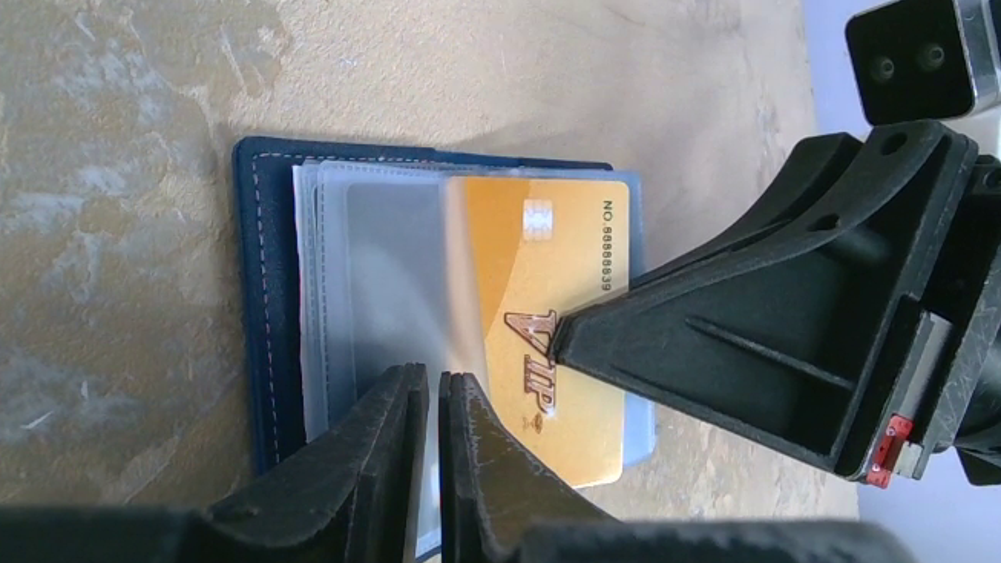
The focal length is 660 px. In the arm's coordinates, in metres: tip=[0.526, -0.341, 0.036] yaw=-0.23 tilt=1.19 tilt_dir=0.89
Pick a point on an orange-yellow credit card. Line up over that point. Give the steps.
Orange-yellow credit card: pixel (526, 272)
Going straight down, the gripper lands at: (373, 381)
Offset right in the picture ≈ 0.034 m
Offset up in the picture ≈ 0.029 m
Picture right, in the arm's axes = (cos(yaw), sin(yaw)) = (cos(-0.23), sin(-0.23)) = (0.974, -0.228)
Picture up, in the arm's axes = (-sin(yaw), cos(yaw)) = (0.228, 0.974)
Move = offset right × picture right + offset up × picture up = 0.034 × (0.974, -0.228) + 0.029 × (0.228, 0.974) = (0.040, 0.020) m
Goal = tip + move = (0.526, -0.341) + (0.040, 0.020) = (0.566, -0.321) m
Distance to move = √(0.040² + 0.020²) = 0.045 m
Lined up before the move (within 0.02 m)? 0.045 ≥ 0.02, so no
